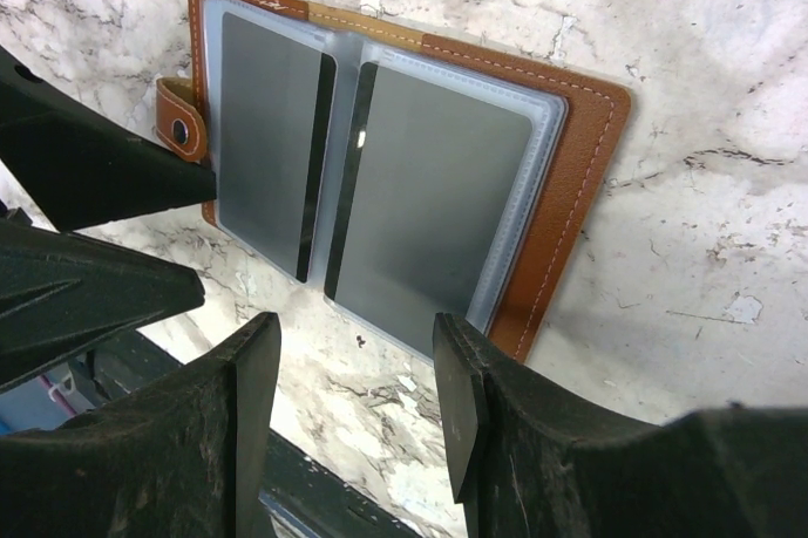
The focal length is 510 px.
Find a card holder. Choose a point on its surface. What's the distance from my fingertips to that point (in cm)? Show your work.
Where the fingertips would meet: pixel (357, 323), depth ~ 14.9 cm
Card holder: pixel (493, 232), depth ~ 14.4 cm
Forward = object depth - fingertip depth = 14.4 - 14.9 = -0.5 cm
Right of the fingertips ~ 3.8 cm
Down from the fingertips ~ -2.6 cm
Total distance = sqrt(forward**2 + right**2 + down**2) = sqrt((-0.5)**2 + 3.8**2 + (-2.6)**2) = 4.6 cm
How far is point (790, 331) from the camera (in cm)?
11.9
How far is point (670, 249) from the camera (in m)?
0.128
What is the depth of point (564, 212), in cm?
13.5
